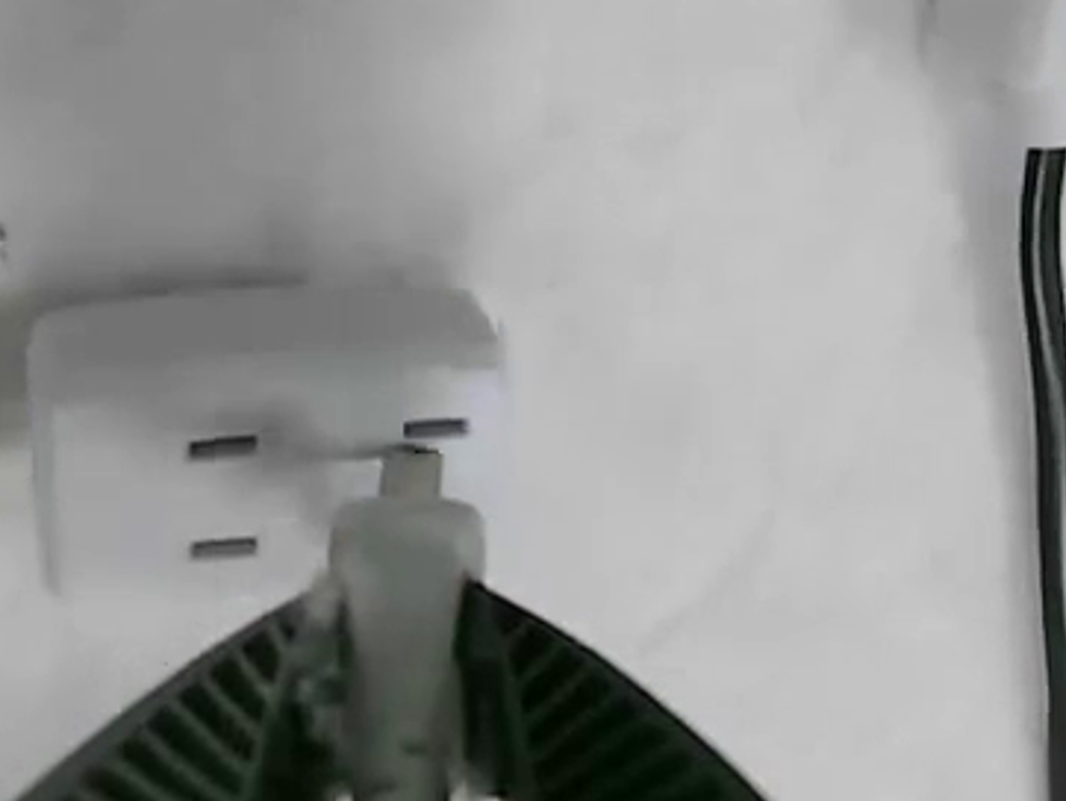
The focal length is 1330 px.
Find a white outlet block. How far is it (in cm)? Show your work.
Position in the image: (204, 425)
Edges: (33, 441), (499, 441)
Apparent span = 499 - 33 = 466 px
Actual span ≈ 5.1 cm
Depth = focal length * actual span / apparent span = 1330 * 5.1 / 466 = 14.6 cm
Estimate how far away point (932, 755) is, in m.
0.21
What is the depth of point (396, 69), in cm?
13.8
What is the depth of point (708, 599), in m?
0.18
